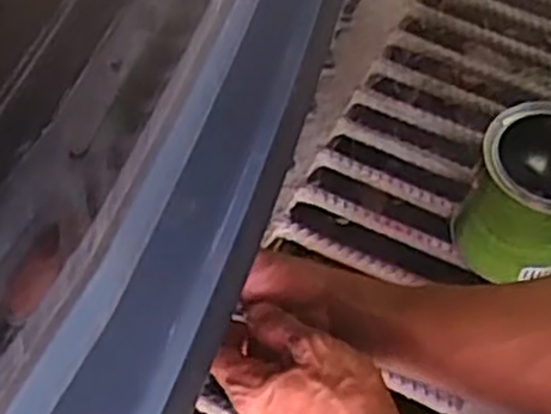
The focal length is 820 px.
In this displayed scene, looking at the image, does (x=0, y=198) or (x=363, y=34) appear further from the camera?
(x=363, y=34)

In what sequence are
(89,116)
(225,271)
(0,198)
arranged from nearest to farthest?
(0,198)
(89,116)
(225,271)

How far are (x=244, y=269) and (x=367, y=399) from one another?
12.2 centimetres

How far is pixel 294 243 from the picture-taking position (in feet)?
2.598

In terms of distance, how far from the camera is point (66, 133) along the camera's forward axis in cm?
22.5

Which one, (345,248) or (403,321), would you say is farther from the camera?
(345,248)

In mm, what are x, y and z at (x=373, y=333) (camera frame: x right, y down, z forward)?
(61, 79, 508)

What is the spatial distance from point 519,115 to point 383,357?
28.5cm

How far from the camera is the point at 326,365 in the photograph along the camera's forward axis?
45.9 centimetres

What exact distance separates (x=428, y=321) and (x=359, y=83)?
44.2 cm

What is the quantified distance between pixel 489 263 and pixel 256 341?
0.298 meters

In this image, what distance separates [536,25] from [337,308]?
1.983ft

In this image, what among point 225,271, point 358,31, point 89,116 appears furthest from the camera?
point 358,31

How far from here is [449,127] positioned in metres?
0.845

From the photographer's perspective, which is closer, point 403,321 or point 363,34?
point 403,321

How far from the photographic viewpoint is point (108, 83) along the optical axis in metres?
0.237

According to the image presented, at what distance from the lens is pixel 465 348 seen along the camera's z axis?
470 millimetres

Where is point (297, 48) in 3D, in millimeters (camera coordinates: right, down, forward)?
(16, -111, 580)

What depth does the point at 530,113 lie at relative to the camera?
69.6cm

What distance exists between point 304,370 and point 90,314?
0.188m

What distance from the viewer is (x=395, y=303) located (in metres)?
0.524

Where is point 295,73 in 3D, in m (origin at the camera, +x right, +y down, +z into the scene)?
(0.014, -0.093, 0.579)

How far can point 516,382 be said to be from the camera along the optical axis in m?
0.436
